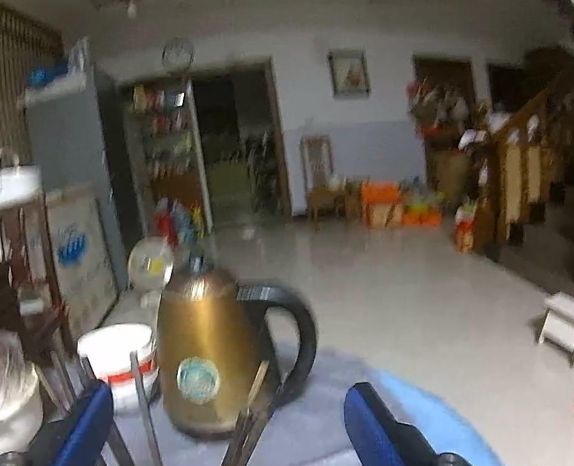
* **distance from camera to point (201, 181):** 15 ft
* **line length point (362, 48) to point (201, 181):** 9 ft
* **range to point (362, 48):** 15 ft
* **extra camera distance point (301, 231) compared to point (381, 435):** 14 ft
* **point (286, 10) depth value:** 14 ft
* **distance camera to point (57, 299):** 5 ft
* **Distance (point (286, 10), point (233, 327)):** 15 ft
